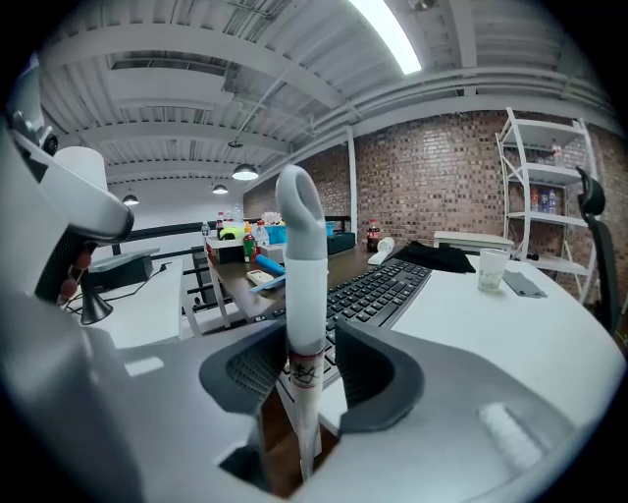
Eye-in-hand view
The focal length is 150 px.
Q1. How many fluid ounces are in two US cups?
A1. 16 fluid ounces

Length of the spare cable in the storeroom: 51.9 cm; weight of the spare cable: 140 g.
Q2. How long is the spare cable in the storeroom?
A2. The spare cable is 51.9 cm long.

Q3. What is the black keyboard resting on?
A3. A white table

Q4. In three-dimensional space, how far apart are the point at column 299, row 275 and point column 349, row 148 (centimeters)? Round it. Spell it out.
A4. Two hundred seventy centimetres

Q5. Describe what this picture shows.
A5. A gripper holds a white pen-like object upright near a black keyboard on a white table, in a room with a brick wall, white shelves and hanging lamps.

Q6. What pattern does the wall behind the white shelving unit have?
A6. It has a brick pattern in mixed brown and reddish tones.

